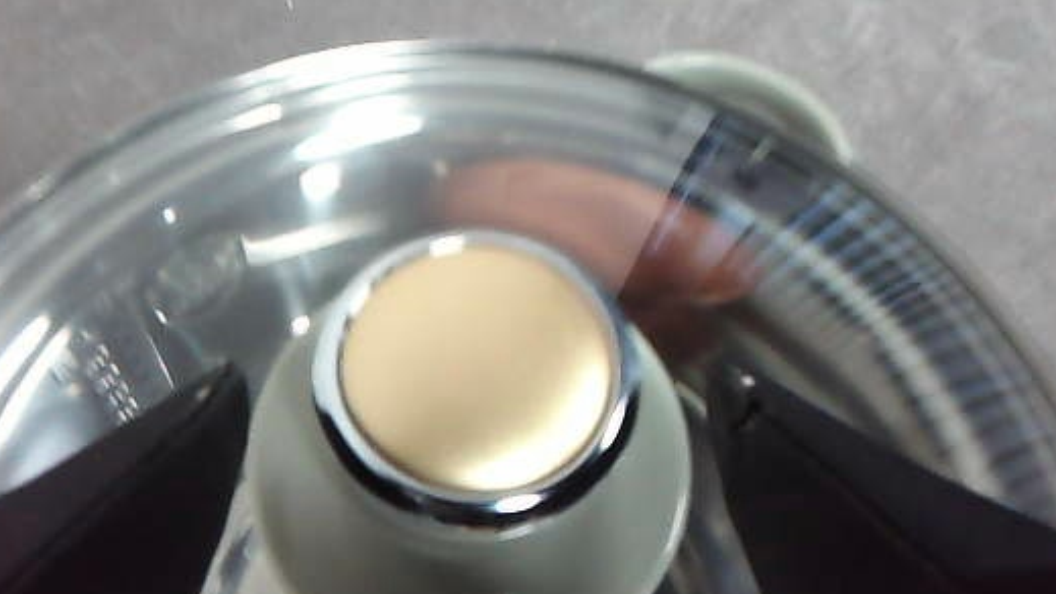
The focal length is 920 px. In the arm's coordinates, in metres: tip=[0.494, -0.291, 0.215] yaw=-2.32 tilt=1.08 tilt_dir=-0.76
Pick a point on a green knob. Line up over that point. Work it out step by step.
Green knob: pixel (473, 456)
Where the gripper would land: (476, 389)
Gap right in the image ≈ 0.000 m
Gap up in the image ≈ -0.010 m
Image right, in the arm's axes = (cos(yaw), sin(yaw)) = (cos(-2.32), sin(-2.32)) = (-0.681, -0.732)
Image up, in the arm's axes = (-sin(yaw), cos(yaw)) = (0.732, -0.681)
Move = gap right × image right + gap up × image up = 0.000 × (-0.681, -0.732) + (-0.010) × (0.732, -0.681) = (-0.007, 0.007) m
Goal = tip + move = (0.494, -0.291) + (-0.007, 0.007) = (0.487, -0.284) m
Distance to move = √((-0.007)² + 0.007²) = 0.010 m
Lined up already (within 0.02 m)? 0.010 < 0.02, so yes
